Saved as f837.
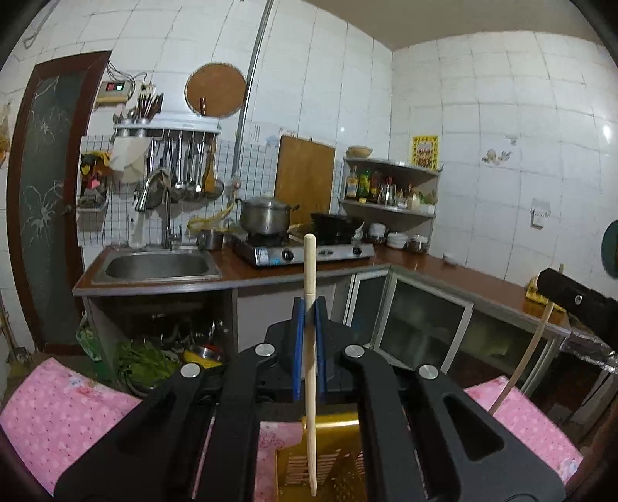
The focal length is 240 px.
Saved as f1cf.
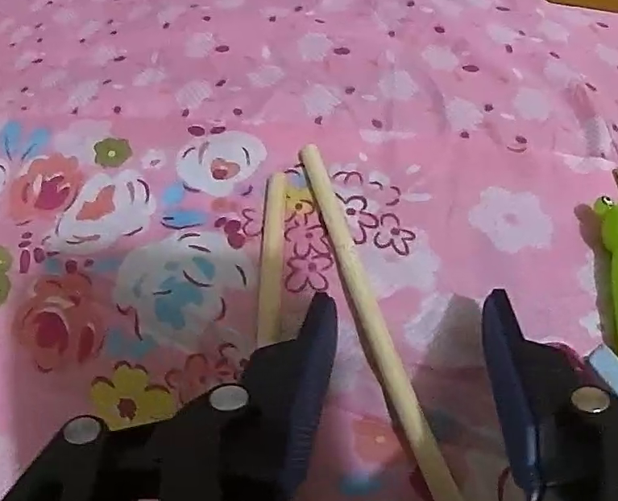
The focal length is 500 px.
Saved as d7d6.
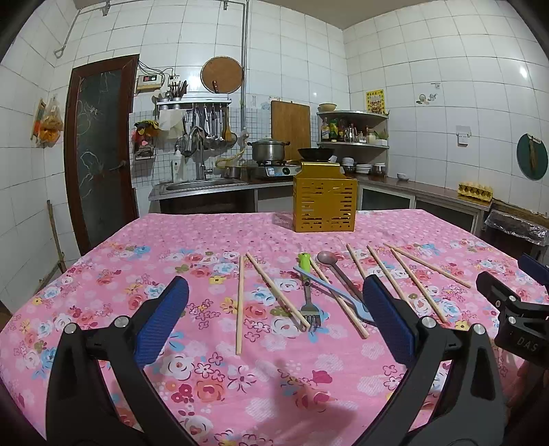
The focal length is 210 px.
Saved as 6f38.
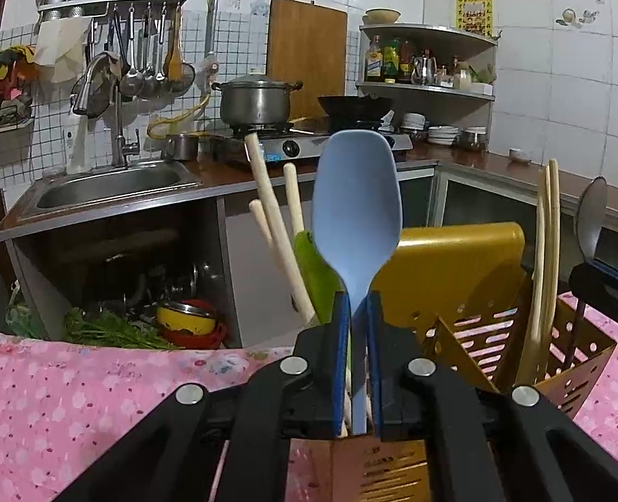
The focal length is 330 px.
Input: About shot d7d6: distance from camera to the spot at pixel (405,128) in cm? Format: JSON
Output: {"value_cm": 164.4}
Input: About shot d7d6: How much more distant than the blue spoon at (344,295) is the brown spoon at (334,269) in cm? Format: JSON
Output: {"value_cm": 7.9}
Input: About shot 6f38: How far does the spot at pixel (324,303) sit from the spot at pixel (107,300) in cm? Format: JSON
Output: {"value_cm": 121.6}
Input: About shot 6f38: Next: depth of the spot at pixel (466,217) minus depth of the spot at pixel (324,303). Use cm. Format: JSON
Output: {"value_cm": 111.0}
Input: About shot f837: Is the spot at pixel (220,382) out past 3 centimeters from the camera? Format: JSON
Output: {"value": true}
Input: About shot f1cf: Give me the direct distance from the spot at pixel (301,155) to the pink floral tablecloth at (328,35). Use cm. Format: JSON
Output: {"value_cm": 7.2}
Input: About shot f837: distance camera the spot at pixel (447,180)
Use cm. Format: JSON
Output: {"value_cm": 153.8}
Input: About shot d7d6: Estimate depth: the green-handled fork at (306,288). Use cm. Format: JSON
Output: {"value_cm": 28.7}
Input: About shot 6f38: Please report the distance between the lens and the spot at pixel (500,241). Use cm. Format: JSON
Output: {"value_cm": 16.3}
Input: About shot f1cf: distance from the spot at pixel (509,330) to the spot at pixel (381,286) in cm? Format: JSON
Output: {"value_cm": 4.7}
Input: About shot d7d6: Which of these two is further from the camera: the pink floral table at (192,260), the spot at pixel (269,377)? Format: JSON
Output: {"value": "pink floral table at (192,260)"}
